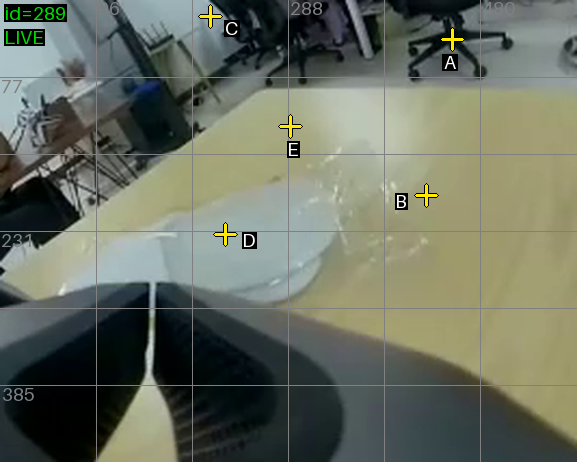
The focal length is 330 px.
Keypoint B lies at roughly 30.6 cm from the camera.
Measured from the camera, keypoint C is 295.1 cm away.
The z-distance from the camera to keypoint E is 48.3 cm.
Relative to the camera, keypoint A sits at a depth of 176.2 cm.
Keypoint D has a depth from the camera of 35.7 cm.
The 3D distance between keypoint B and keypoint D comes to 19.8 cm.
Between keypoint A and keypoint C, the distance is 246.6 cm.
